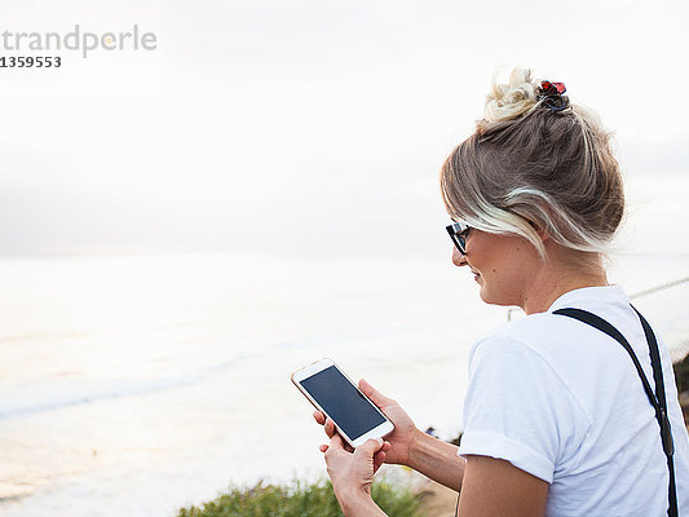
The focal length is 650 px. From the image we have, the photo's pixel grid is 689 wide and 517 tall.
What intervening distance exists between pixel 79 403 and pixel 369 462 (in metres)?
18.6

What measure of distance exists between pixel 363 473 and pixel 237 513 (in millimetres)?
3101

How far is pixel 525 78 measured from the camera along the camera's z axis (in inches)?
54.0

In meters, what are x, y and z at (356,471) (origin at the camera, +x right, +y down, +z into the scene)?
(0.03, 0.46, 1.40)

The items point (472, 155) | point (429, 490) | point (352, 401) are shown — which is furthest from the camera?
point (429, 490)

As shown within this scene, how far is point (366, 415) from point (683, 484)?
746 millimetres

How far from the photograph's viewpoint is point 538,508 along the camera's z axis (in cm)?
102

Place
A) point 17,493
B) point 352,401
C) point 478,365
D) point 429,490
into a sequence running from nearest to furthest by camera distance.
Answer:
1. point 478,365
2. point 352,401
3. point 429,490
4. point 17,493

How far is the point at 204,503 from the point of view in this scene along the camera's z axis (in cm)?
450

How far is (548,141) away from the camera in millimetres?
1191

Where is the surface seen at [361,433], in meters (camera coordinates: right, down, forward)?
(0.04, 0.43, 1.60)

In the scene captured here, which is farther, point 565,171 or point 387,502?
point 387,502

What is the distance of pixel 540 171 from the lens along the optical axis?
117 cm

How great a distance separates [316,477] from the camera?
5.08 m

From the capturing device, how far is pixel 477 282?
1440mm

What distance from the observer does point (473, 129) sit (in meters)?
1.29

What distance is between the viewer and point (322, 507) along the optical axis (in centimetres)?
427

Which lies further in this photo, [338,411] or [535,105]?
[338,411]

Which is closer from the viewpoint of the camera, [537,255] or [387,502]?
[537,255]

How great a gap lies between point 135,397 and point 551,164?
19.8m

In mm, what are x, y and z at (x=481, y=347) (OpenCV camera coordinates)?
(222, 143, 1044)

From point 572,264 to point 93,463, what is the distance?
50.7ft

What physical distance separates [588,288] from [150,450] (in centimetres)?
1616
